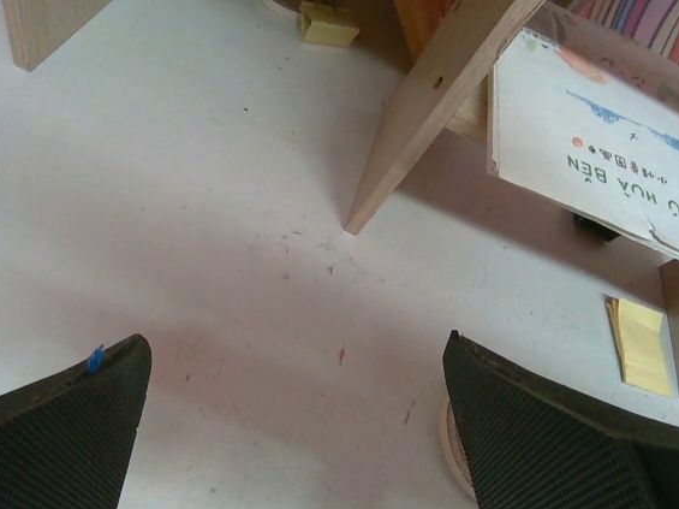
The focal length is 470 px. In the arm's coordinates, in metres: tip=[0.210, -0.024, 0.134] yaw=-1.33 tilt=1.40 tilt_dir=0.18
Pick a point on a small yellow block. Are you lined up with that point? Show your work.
Small yellow block: at (323, 24)
Spot straight below the gripper: (216, 431)
Gap right in the image ≈ 0.060 m
Gap up in the image ≈ 0.360 m
Image right, in the arm's axes = (cos(yaw), sin(yaw)) = (cos(-1.33), sin(-1.33)) = (0.238, -0.971)
Image up, in the arm's axes = (-sin(yaw), cos(yaw)) = (0.971, 0.238)
Move = gap right × image right + gap up × image up = 0.060 × (0.238, -0.971) + 0.360 × (0.971, 0.238) = (0.364, 0.027) m
Goal = tip + move = (0.210, -0.024) + (0.364, 0.027) = (0.574, 0.003) m
Length of the move = √(0.364² + 0.027²) = 0.365 m
Lined up (within 0.02 m)? 0.365 ≥ 0.02, so no
